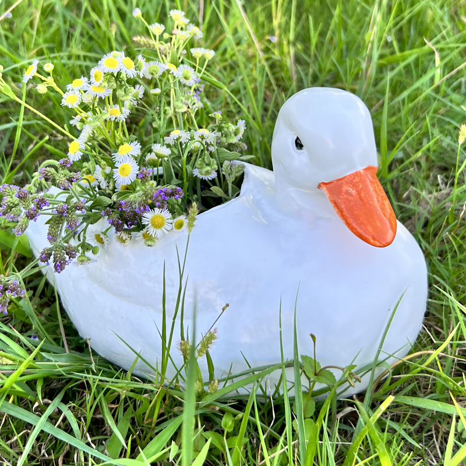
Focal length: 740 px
the ceramic duck planter real width (m): 0.160
